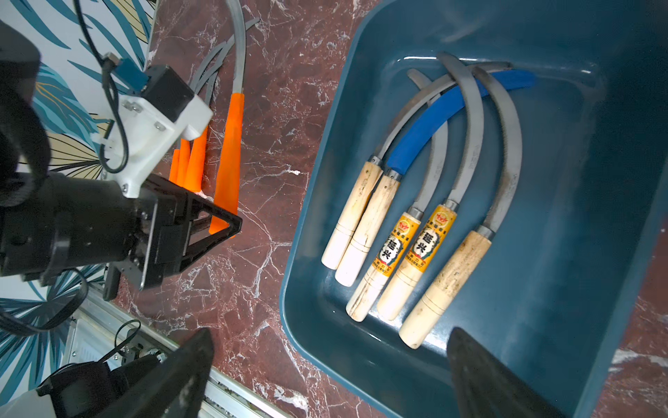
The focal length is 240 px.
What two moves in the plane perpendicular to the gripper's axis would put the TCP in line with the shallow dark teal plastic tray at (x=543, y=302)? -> The sideways and vertical offset from the gripper's axis to the shallow dark teal plastic tray at (x=543, y=302) is 199 mm to the right and 84 mm down.
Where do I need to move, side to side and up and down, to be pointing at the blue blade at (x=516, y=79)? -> Slide 191 mm to the right and 89 mm up.
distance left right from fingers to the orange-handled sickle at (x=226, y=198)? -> About 109 mm to the left.
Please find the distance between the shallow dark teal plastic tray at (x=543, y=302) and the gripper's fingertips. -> Looks like 236 mm.
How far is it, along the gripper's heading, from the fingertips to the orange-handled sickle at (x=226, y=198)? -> The orange-handled sickle at (x=226, y=198): 163 mm.
